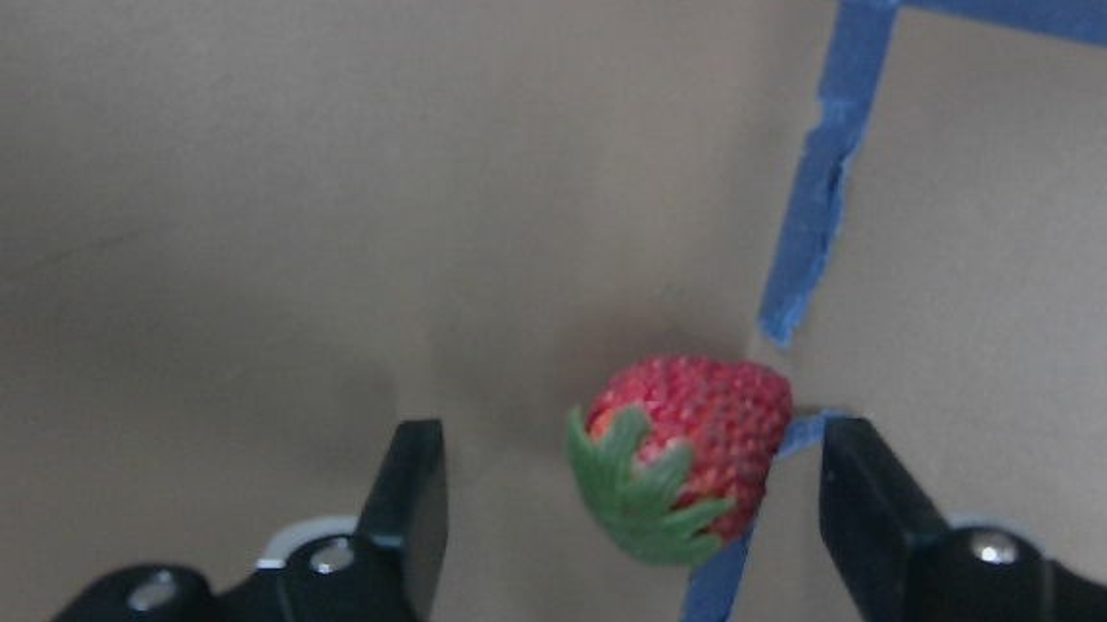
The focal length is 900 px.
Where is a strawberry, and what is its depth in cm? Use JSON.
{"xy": [671, 452], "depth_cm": 13.5}
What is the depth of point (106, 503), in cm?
15.5
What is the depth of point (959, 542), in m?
0.111
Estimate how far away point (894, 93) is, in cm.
15.1
